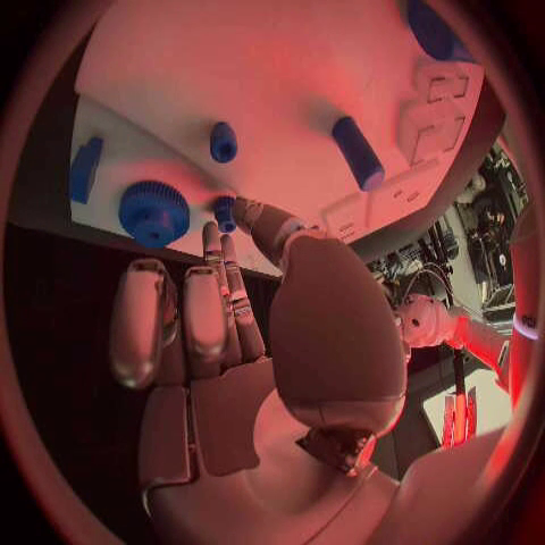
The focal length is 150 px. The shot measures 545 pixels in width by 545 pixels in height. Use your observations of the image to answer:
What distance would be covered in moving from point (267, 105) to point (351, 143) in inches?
1.85

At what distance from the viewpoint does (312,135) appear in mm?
77

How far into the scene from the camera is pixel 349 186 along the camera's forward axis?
0.137 metres

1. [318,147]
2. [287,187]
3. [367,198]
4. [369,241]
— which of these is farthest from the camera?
[369,241]

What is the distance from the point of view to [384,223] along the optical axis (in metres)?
0.237

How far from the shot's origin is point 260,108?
59 mm

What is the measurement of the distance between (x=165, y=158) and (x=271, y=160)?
2.69 inches

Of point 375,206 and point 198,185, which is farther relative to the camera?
point 375,206

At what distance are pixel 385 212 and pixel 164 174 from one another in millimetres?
289

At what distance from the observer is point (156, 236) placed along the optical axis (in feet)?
0.351

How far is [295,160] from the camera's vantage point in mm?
95

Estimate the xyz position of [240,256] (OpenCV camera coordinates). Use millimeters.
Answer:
(-43, -20, 227)

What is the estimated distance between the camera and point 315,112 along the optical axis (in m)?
0.064

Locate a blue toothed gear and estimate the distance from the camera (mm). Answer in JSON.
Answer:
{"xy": [154, 212], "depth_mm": 92}

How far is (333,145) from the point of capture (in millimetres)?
85

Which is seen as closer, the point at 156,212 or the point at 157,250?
the point at 156,212

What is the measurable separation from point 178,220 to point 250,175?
0.215 feet

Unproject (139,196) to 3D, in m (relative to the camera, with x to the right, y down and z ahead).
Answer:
(-0.091, -0.043, 0.080)
